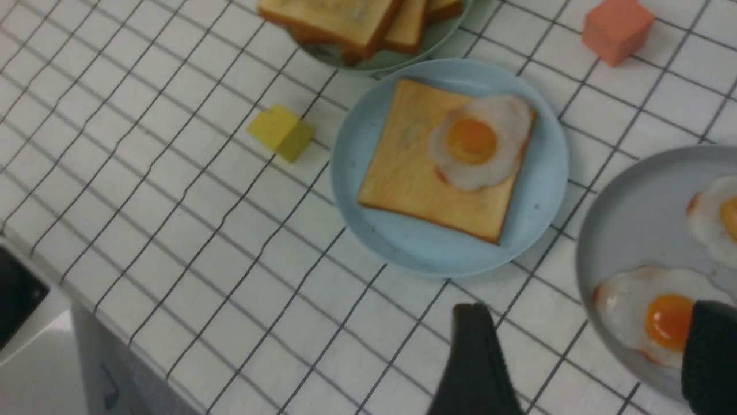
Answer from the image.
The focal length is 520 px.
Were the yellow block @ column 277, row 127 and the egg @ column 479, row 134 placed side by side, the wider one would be the egg.
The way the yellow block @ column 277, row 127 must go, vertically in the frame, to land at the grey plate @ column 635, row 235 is down.
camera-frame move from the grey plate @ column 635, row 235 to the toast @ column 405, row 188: 166mm to the left, 36mm up and 34mm forward
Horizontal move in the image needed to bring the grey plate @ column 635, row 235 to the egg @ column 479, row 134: left.
